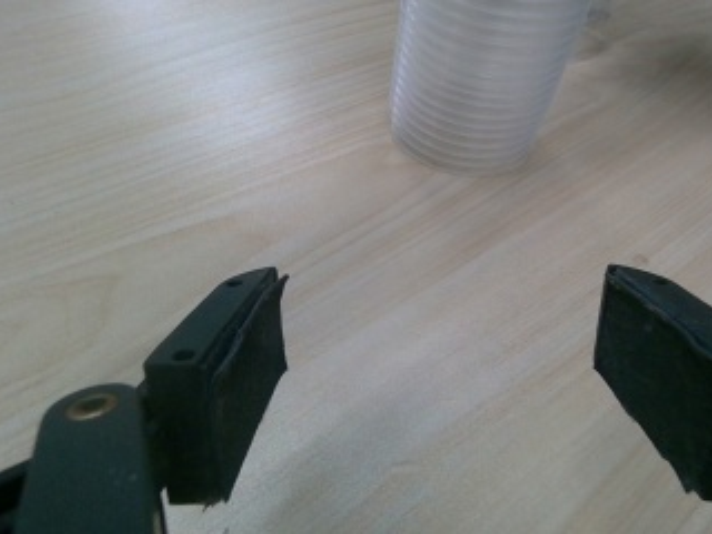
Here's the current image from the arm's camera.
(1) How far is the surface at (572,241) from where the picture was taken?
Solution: 19.2 cm.
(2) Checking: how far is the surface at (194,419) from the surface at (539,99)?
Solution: 17.7 cm.
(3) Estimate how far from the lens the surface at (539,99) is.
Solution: 18.8 cm.
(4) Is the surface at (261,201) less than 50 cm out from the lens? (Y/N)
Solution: Y.
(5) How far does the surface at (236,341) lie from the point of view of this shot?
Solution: 7.9 cm.
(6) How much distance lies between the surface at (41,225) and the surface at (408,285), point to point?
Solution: 13.6 cm.
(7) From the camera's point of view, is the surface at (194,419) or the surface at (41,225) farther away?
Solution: The surface at (41,225).
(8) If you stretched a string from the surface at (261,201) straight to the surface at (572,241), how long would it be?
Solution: 12.8 cm.
